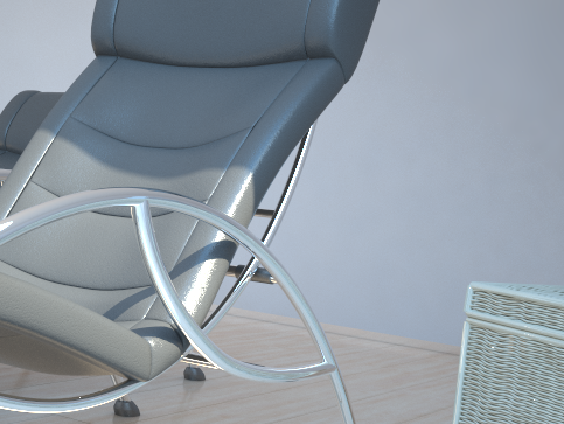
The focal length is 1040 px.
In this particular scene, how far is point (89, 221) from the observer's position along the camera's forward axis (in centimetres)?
227

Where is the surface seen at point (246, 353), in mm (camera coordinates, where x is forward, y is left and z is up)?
(4200, 143, -577)

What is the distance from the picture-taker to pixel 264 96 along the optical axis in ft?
7.48

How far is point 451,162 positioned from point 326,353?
8.42 ft

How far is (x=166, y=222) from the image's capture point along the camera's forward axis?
2139mm

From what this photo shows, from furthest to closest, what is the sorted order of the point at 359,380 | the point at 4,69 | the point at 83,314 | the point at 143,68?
the point at 4,69, the point at 359,380, the point at 143,68, the point at 83,314

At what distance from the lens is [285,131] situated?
7.12 feet

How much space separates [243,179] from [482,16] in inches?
113

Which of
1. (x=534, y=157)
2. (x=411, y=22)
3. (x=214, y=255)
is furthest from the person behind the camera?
(x=411, y=22)

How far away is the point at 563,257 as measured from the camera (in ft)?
14.6

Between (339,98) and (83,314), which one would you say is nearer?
(83,314)

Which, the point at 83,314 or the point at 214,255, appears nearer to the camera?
the point at 83,314

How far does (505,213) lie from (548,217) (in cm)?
20

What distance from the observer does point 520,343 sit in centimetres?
227

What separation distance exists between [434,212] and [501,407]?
8.23 feet

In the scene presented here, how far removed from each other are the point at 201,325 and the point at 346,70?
2.30ft

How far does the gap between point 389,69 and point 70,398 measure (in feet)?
11.3

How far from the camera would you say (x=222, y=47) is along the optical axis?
2460 millimetres

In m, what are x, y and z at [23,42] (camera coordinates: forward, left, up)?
(6.21, 1.53, 1.00)

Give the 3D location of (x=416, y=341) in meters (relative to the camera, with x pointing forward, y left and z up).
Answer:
(4.79, -0.62, -0.60)

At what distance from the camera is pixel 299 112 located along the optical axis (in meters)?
2.20

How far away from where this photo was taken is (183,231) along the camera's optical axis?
2.08m

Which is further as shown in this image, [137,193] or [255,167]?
[255,167]
